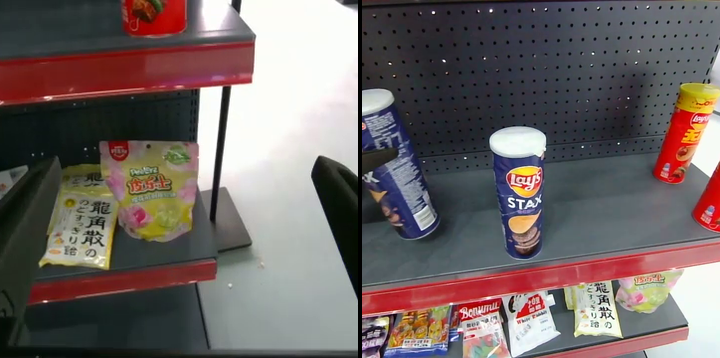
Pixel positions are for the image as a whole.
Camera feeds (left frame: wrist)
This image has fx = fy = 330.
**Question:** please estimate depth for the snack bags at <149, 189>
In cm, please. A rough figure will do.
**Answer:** 59 centimetres

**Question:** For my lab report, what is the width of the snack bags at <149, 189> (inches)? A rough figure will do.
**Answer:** 6 inches

